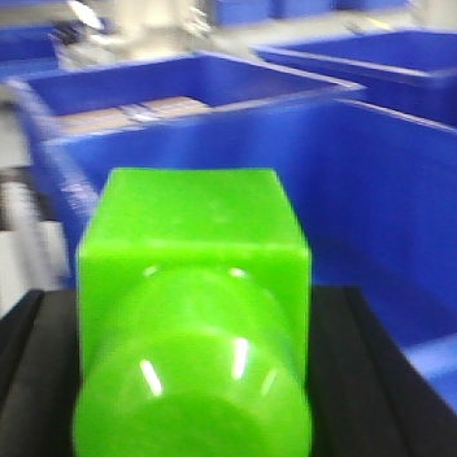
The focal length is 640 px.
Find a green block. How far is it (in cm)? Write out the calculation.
Position in the image: (194, 260)
Edges: (81, 328), (307, 328)
Span in pixels = 307 − 81 = 226 px
Actual span ≈ 3.2 cm
Distance = focal length × actual span ÷ span in pixels = 640 × 3.2 ÷ 226 = 9.1 cm
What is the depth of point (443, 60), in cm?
116.1
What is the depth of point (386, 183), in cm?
61.6
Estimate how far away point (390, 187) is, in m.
0.61
